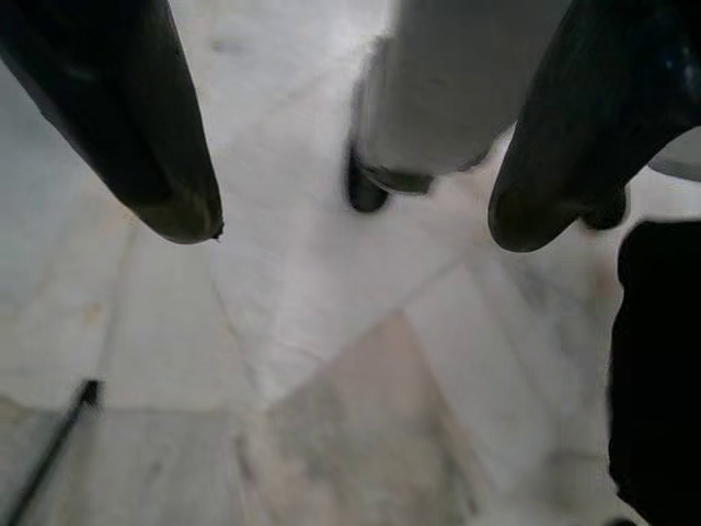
Input: So how far away from us is the spot at <194, 423> in this picture, in inches? Return JSON.
Output: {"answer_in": 23.8}
Input: Next, the distance between the spot at <222, 262> and the spot at <182, 427>. Answer in inches. Return JSON.
Output: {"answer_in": 9.3}
Input: What is the depth value of the spot at <209, 510>, in inches? Return JSON.
Output: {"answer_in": 23.8}
Input: how far the spot at <686, 118> from the spot at <375, 460>
Answer in inches. Return JSON.
Output: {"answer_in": 24.2}
Input: I need to know which is nearer the camera, the spot at <182, 427> or the spot at <686, 118>. Return JSON.
Output: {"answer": "spot at <686, 118>"}
